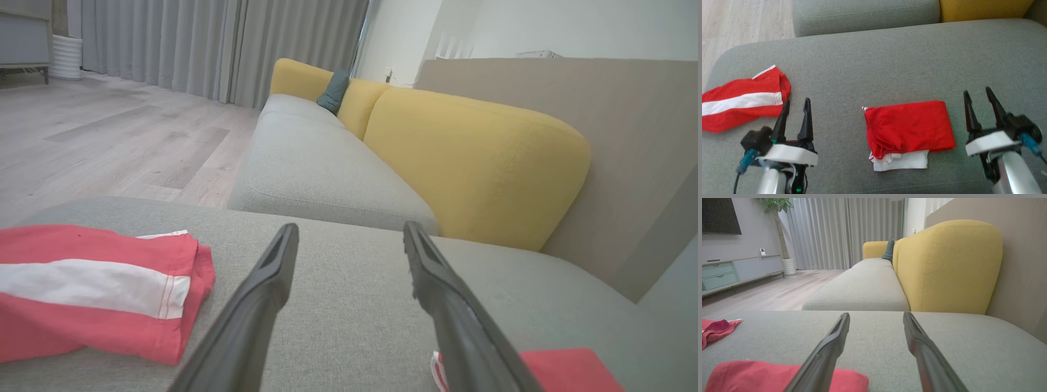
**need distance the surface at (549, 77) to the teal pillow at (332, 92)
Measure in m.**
1.79

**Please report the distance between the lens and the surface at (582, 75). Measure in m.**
0.79

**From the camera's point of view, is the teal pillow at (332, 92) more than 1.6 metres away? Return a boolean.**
True

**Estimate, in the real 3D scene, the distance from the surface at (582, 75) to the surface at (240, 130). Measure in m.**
2.27

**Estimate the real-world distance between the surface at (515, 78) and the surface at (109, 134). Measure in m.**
2.10

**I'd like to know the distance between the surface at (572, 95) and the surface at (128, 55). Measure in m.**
4.10

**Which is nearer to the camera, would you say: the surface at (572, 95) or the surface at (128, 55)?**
surface at (572, 95)

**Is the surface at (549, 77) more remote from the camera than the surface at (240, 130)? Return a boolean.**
False

